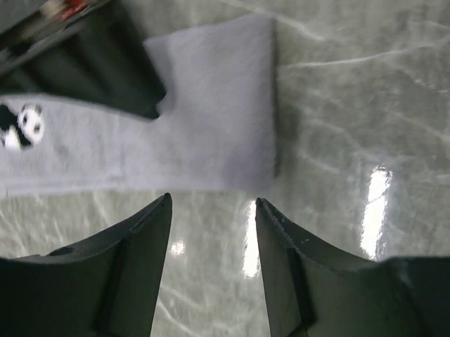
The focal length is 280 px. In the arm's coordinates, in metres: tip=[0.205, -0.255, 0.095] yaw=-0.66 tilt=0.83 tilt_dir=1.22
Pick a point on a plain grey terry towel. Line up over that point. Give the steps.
Plain grey terry towel: at (209, 142)
Going straight down, the gripper lands at: (250, 182)
Error right in the picture ≈ -0.036 m
Error up in the picture ≈ 0.033 m
Picture right, in the arm's axes = (cos(yaw), sin(yaw)) = (cos(-0.66), sin(-0.66)) = (0.790, -0.613)
Picture up, in the arm's axes = (-sin(yaw), cos(yaw)) = (0.613, 0.790)
Move = error right · picture right + error up · picture up = -0.036 · (0.790, -0.613) + 0.033 · (0.613, 0.790) = (-0.008, 0.048) m
Target = tip + move = (0.205, -0.255) + (-0.008, 0.048) = (0.197, -0.207) m
Length of the move = √((-0.008)² + 0.048²) = 0.049 m
Lined up to begin with (within 0.02 m)? 0.049 ≥ 0.02, so no
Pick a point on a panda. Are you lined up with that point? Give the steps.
Panda: at (21, 129)
Going straight down, the gripper lands at: (250, 182)
Error right in the picture ≈ -0.255 m
Error up in the picture ≈ 0.046 m
Picture right, in the arm's axes = (cos(yaw), sin(yaw)) = (cos(-0.66), sin(-0.66)) = (0.790, -0.613)
Picture up, in the arm's axes = (-sin(yaw), cos(yaw)) = (0.613, 0.790)
Move = error right · picture right + error up · picture up = -0.255 · (0.790, -0.613) + 0.046 · (0.613, 0.790) = (-0.173, 0.193) m
Target = tip + move = (0.205, -0.255) + (-0.173, 0.193) = (0.032, -0.062) m
Length of the move = √((-0.173)² + 0.193²) = 0.259 m
Lined up (within 0.02 m)? 0.259 ≥ 0.02, so no
